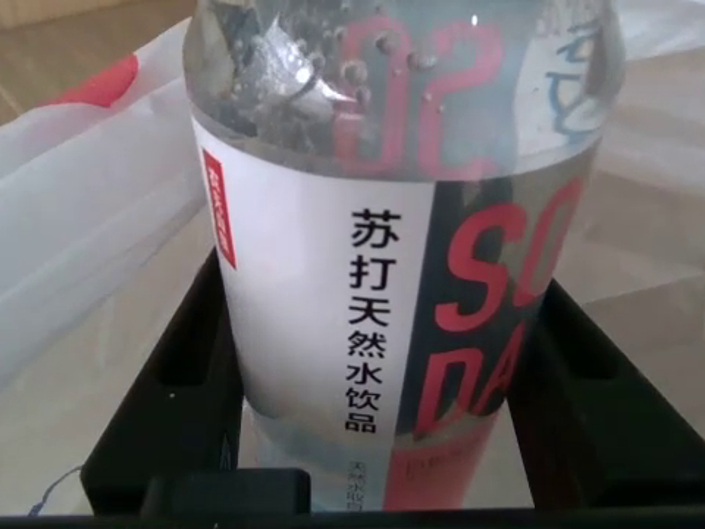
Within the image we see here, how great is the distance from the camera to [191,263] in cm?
20.7

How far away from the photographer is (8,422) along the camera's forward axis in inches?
5.99

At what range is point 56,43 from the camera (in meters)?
0.297

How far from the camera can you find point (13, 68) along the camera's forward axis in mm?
272

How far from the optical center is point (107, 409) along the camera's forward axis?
0.161m

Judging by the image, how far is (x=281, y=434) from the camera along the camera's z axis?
94 millimetres

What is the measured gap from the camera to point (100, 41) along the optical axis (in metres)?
0.308

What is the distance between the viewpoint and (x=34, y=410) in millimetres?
156
